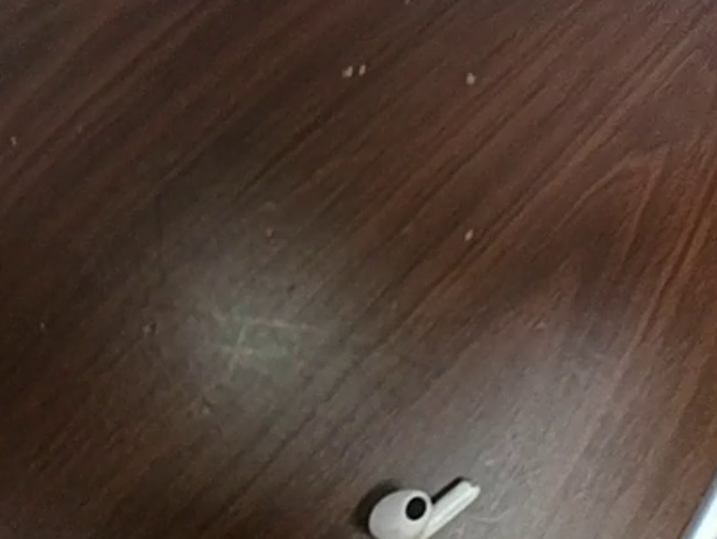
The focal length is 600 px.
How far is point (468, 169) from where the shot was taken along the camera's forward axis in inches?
7.52

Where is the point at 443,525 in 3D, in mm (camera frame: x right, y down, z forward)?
(23, 70, 152)

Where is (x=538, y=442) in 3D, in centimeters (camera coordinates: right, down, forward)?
(5.3, 5.0, 16.5)

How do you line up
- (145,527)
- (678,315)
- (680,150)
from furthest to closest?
(680,150) > (678,315) > (145,527)

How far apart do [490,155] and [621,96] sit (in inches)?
2.78

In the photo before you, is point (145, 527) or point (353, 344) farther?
point (353, 344)

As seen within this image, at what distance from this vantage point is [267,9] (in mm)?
200

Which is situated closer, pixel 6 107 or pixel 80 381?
pixel 80 381

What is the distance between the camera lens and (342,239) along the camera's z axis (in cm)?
17.6

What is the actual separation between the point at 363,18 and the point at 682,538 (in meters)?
0.210

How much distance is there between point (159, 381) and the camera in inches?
6.04

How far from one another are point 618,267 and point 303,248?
10.5cm

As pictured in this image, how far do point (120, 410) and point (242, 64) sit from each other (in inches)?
4.55

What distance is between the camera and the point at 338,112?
190 mm

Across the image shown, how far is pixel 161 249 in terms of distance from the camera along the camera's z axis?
16.5 centimetres

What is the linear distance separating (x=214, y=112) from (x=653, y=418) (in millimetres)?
172

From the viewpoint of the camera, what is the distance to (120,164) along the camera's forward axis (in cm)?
17.2

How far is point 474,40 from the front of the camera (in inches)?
8.30

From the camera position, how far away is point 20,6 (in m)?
0.186

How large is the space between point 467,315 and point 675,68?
0.158 meters

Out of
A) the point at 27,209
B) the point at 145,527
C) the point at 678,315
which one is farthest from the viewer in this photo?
the point at 678,315

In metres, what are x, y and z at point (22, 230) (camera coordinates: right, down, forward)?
(-0.100, -0.013, 0.160)
